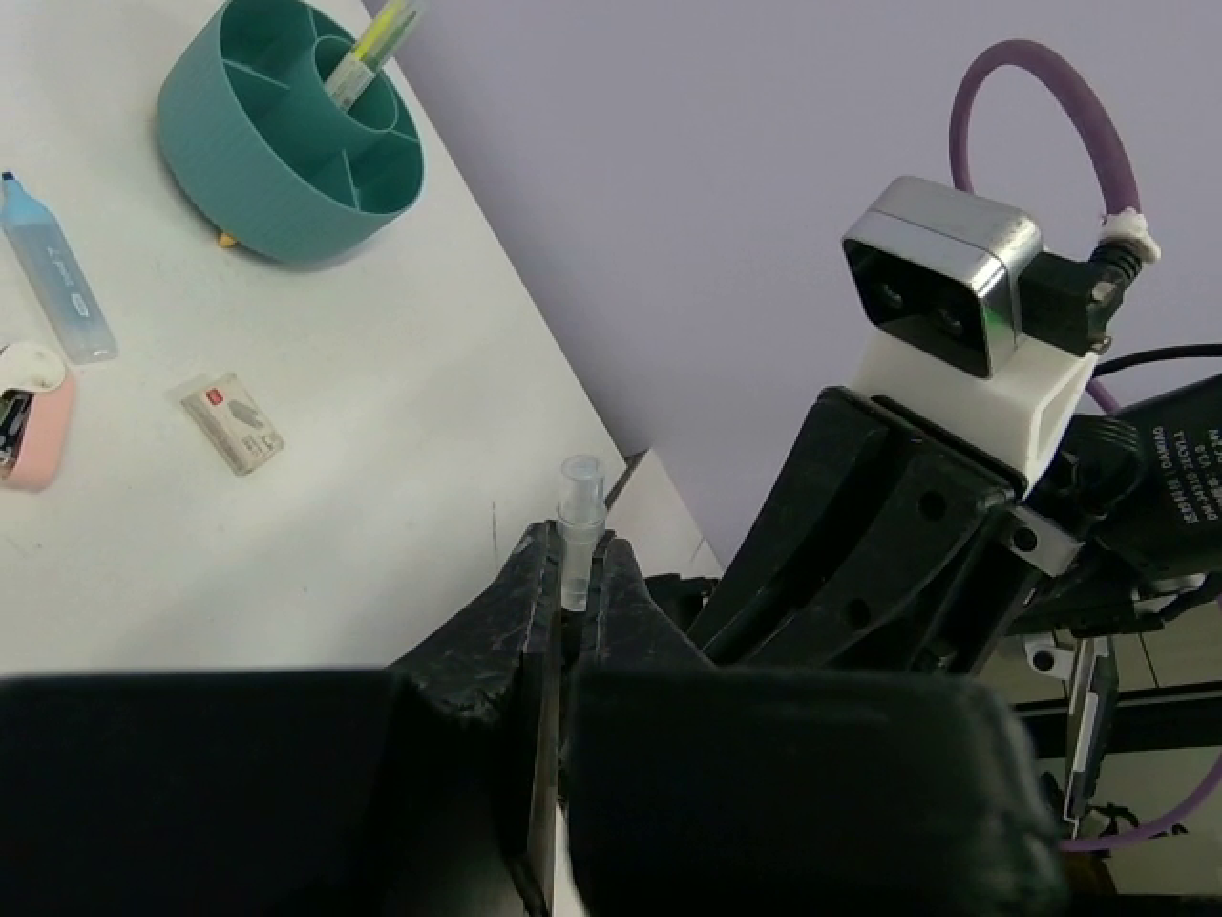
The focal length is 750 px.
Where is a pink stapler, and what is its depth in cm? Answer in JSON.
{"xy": [35, 381], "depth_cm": 34.8}
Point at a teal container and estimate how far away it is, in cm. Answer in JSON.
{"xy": [298, 176], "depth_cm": 42.6}
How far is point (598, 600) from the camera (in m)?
0.10
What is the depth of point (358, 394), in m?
0.54
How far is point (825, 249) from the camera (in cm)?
69.0
